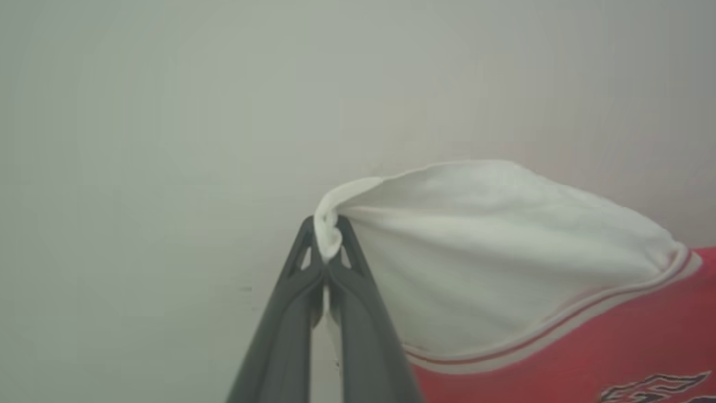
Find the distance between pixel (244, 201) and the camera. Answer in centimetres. ~25.1 cm.
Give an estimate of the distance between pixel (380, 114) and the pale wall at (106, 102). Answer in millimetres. ~189 mm.
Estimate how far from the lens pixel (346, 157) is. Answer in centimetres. ~24.3 cm.
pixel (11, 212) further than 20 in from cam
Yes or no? No.
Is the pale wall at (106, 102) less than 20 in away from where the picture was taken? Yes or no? Yes.
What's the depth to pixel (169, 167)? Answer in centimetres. ~23.6 cm.
